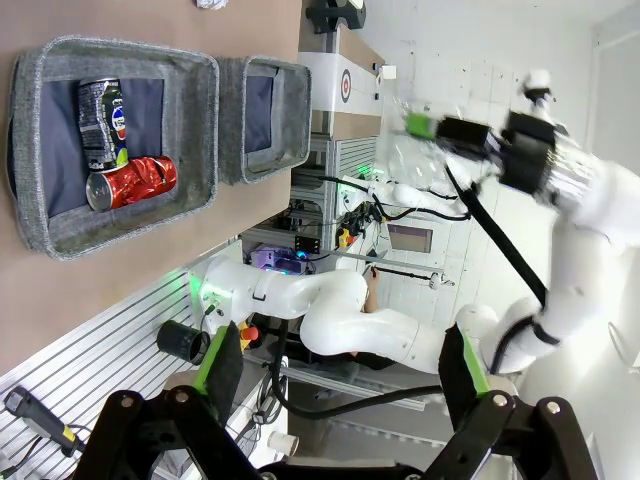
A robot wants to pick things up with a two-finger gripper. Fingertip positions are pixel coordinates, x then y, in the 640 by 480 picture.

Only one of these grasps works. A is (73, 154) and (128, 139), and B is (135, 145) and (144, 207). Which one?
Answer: A

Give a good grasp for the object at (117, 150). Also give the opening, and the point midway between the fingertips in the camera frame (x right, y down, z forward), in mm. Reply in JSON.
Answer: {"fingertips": [[75, 156], [127, 144]], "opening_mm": 84, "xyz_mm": [-265, -114, 371]}

